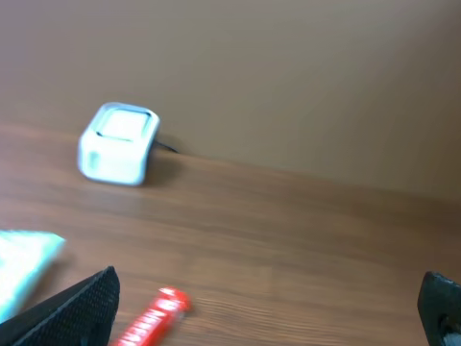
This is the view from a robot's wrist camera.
Test item: indicate whether the teal packet is located left or right of the gripper.
Left for the teal packet.
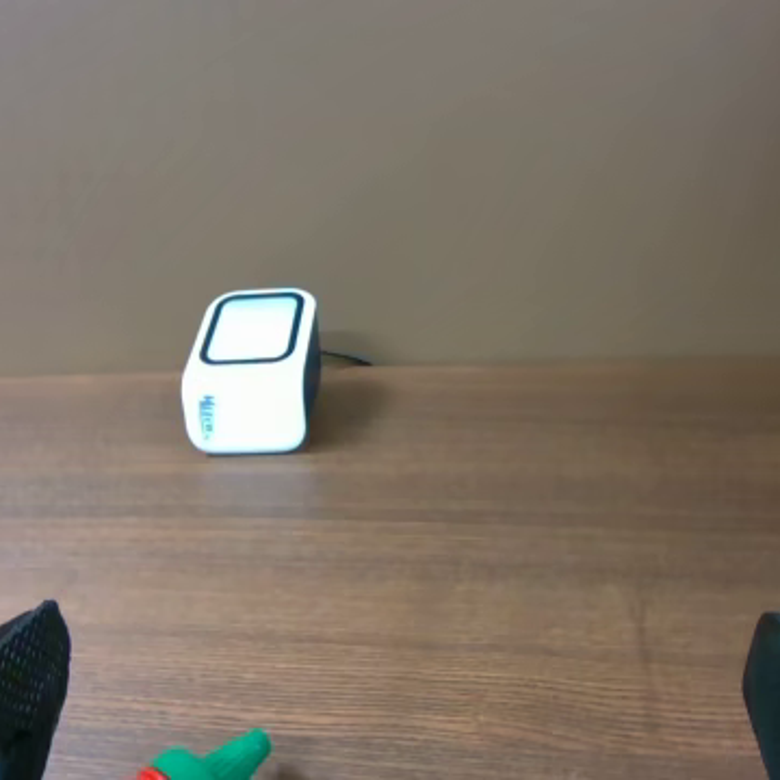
Test item: indicate whether the white barcode scanner is located left or right of the gripper.
Left for the white barcode scanner.
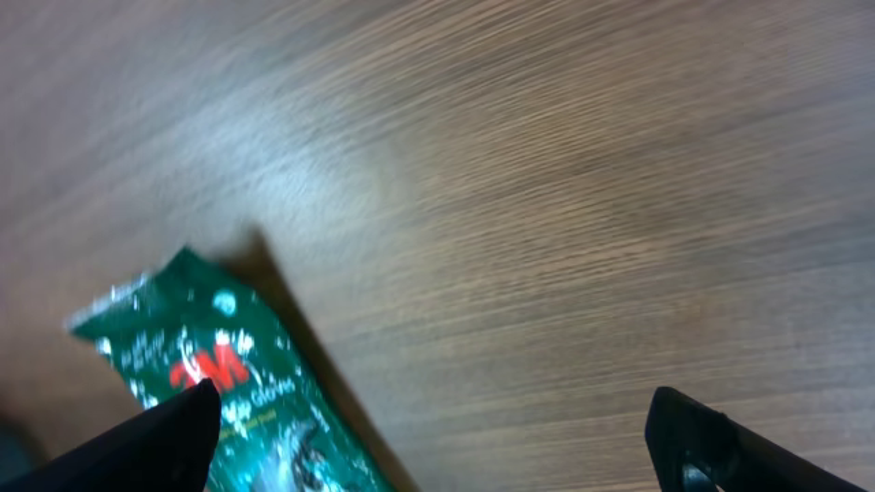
Test item: indicate whether the teal packet is located left or right of the gripper.
Left for the teal packet.
